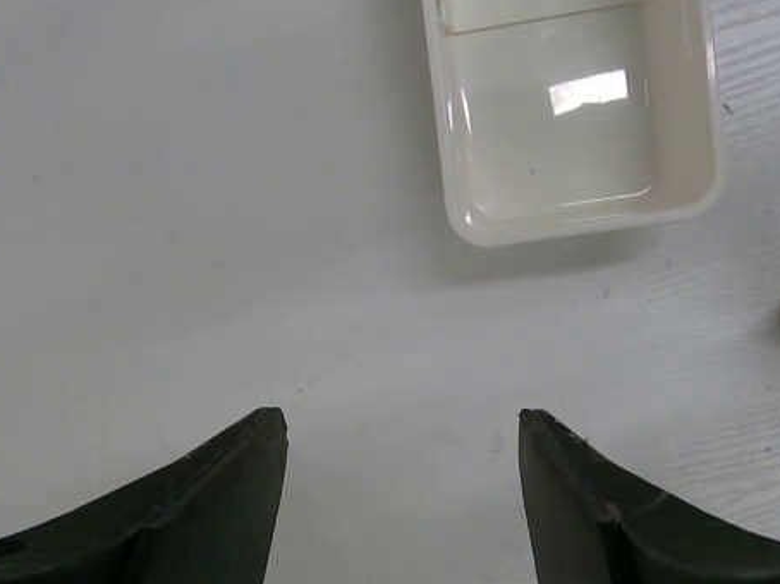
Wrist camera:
To reach the white tray at x=572, y=55, the hand has to go right.
Along where the gripper points, the separation between its tips and the white tray at x=572, y=55 is one hundred ninety-eight millimetres.
